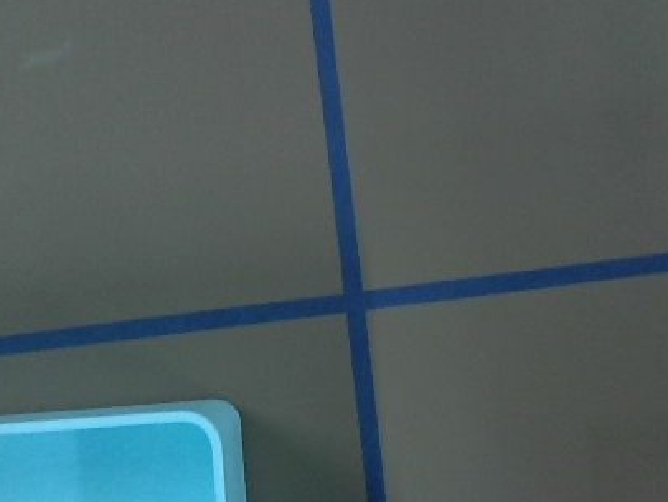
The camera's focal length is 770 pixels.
Question: How far into the scene is pixel [588, 222], counting from the camera?
a. 1679 mm
b. 393 mm
c. 812 mm
Answer: b. 393 mm

Question: I'd like the distance from the camera to pixel [551, 73].
a. 396 mm
b. 63 mm
c. 215 mm
d. 116 mm
Answer: a. 396 mm

Question: Camera distance of pixel [574, 349]?
a. 273 mm
b. 558 mm
c. 390 mm
Answer: c. 390 mm

Question: Between pixel [406, 38] and pixel [588, 222], what's the distance?
a. 132 mm
b. 245 mm
Answer: a. 132 mm

Question: Please report the distance between the lens and pixel [616, 139].
a. 394 mm
b. 212 mm
c. 114 mm
d. 735 mm
Answer: a. 394 mm

Question: depth of pixel [48, 27]
a. 572 mm
b. 405 mm
Answer: b. 405 mm

